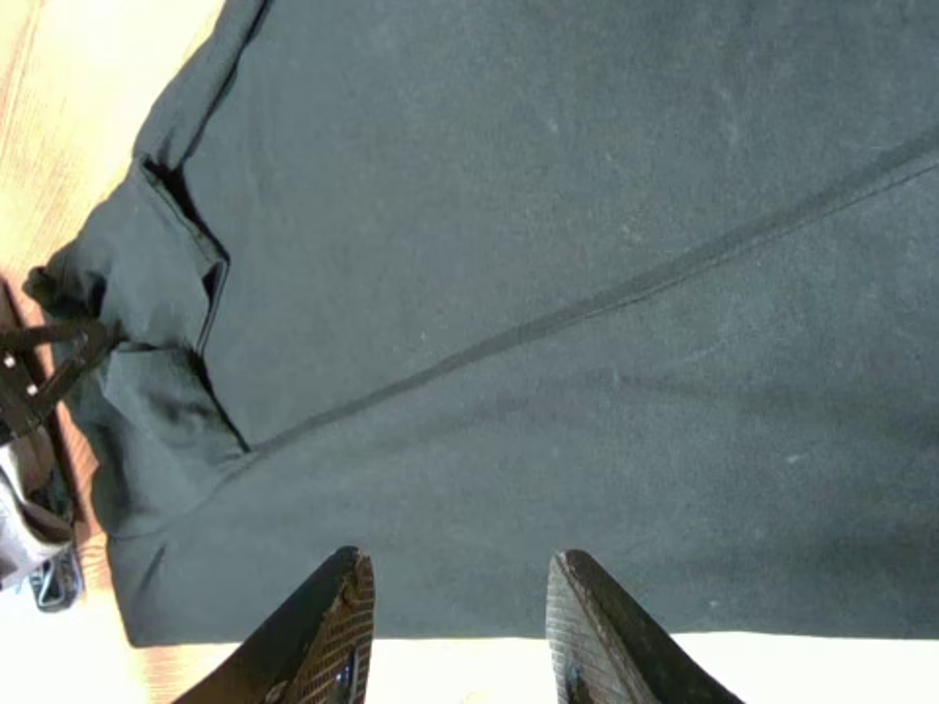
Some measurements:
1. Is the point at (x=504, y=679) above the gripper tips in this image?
No.
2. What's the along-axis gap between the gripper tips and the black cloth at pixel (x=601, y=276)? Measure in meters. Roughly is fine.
0.15 meters.
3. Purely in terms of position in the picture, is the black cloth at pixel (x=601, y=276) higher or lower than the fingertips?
The black cloth at pixel (x=601, y=276) is higher in the picture.
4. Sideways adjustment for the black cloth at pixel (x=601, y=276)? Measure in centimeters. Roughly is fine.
5 centimeters right, approximately.
